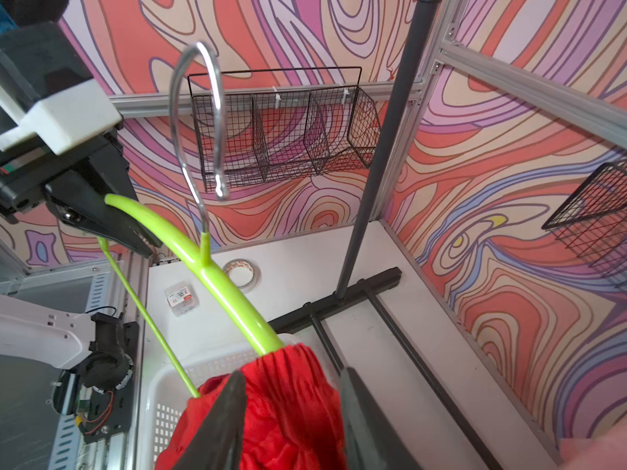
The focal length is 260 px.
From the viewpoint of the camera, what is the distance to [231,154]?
0.62 meters

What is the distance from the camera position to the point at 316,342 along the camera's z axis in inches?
23.58

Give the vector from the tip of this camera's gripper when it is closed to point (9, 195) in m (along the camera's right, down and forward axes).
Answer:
(-0.193, -0.075, 0.061)

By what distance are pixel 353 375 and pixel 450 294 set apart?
73.8 cm

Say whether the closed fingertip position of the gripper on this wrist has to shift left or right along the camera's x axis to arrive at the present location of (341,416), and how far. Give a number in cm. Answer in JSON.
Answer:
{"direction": "right", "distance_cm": 1.7}

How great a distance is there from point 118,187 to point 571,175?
0.65 meters

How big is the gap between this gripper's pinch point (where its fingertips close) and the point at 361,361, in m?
0.54

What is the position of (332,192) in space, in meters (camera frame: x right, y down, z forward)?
(0.054, -0.124, 0.824)

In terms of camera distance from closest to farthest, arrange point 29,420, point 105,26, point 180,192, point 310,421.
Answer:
point 310,421, point 105,26, point 29,420, point 180,192

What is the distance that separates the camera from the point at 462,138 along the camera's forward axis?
63.5cm

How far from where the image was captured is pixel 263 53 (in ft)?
1.66

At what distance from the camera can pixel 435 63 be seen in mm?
630

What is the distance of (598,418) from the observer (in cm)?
49.3

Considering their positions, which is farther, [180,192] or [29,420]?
[180,192]

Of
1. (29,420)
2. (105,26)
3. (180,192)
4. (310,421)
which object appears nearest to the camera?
(310,421)

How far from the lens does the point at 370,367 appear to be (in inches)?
22.83

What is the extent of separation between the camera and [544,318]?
54.5 centimetres

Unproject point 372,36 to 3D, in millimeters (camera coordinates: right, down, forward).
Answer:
(122, -391, 567)

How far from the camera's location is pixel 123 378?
18.45 inches

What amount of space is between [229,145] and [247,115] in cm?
7.9

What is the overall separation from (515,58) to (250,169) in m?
0.56

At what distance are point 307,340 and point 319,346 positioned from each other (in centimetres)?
3.0

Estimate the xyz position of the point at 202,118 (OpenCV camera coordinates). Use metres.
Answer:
(-0.231, -0.222, 0.521)

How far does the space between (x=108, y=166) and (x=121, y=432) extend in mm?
477

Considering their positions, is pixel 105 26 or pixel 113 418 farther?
pixel 113 418

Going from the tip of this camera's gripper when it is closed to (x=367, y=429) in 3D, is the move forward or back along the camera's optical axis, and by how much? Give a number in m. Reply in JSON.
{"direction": "back", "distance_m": 0.026}

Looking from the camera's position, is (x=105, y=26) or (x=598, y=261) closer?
(x=105, y=26)
